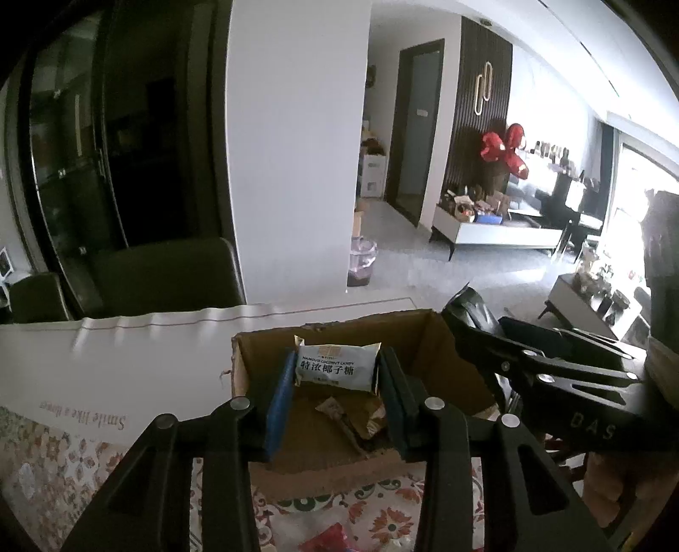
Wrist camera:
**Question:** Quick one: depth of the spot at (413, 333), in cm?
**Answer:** 31.2 cm, roughly.

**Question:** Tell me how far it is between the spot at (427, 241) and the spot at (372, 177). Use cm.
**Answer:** Around 131.0 cm.

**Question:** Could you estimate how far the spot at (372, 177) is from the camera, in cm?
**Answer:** About 317.3 cm.

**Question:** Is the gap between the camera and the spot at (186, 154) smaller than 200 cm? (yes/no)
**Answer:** yes

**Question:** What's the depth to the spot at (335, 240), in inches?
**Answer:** The camera is 53.1 in from the spot at (335, 240).

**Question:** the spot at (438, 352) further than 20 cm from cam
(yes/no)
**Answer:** yes

